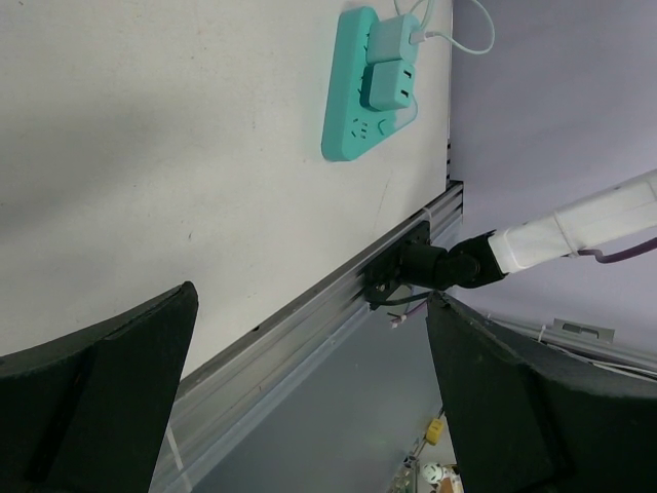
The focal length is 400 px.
The approach-axis offset between the TCP and the teal adapter @ <371, 100> is twenty-eight centimetres.
From where the picture was taken, the teal power strip @ <354, 127> is about forty centimetres away.
To line the gripper up with the teal adapter @ <371, 100>, it needs to move five centimetres right.
For the fingers to line up with the teal power strip @ <354, 127>, the hand should shift three centimetres right.
